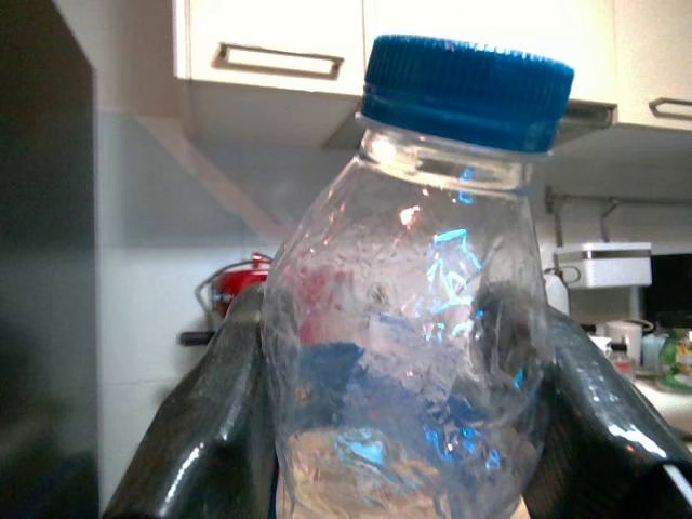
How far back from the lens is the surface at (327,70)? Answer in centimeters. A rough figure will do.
71 cm
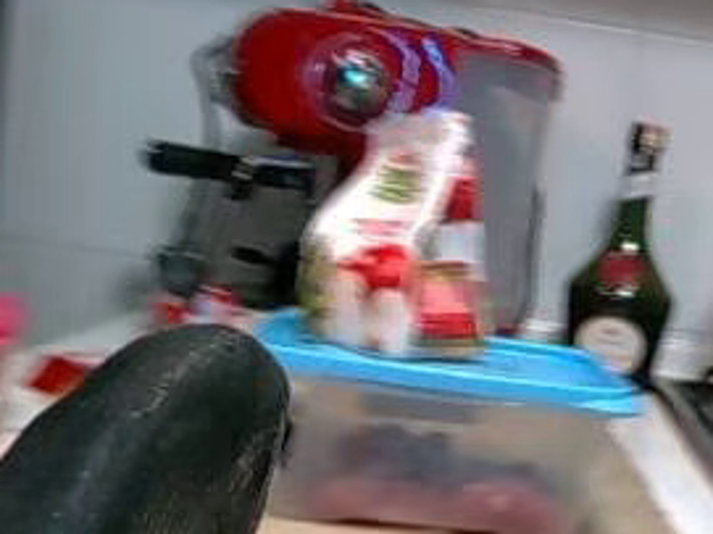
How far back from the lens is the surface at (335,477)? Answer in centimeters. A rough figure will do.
47 cm
